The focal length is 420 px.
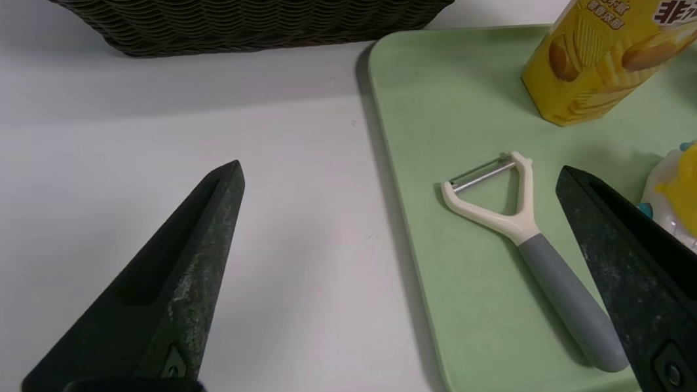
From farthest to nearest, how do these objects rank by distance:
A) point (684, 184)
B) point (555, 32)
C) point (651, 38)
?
1. point (555, 32)
2. point (684, 184)
3. point (651, 38)

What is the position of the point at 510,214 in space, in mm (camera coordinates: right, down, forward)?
(107, 12, 275)

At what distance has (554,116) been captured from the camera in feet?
0.988

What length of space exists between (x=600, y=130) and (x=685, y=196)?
0.086m

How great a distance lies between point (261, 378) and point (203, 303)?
155mm

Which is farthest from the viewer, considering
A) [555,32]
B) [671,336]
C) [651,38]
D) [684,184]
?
[555,32]

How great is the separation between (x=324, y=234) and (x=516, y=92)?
7.30 inches

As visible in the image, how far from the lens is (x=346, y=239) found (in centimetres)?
26.1

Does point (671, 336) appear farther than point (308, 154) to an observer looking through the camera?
No

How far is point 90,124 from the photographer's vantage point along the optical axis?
0.909 ft

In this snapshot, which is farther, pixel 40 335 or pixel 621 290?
pixel 40 335

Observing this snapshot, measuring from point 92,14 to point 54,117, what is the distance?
7.9 cm

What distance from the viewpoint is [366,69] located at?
0.316m

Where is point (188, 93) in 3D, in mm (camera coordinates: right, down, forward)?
(-110, -70, 293)

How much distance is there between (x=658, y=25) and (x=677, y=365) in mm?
212

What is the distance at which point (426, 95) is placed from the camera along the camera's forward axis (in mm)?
307

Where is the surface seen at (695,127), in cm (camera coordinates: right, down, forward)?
(27.7, -5.5, 32.1)

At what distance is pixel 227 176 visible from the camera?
0.366 feet

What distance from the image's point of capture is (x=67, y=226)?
24.9 cm

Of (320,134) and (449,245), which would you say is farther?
(320,134)

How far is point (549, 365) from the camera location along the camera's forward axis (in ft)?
0.783

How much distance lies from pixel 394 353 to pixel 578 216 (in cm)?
15.5

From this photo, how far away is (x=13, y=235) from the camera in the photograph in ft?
0.802
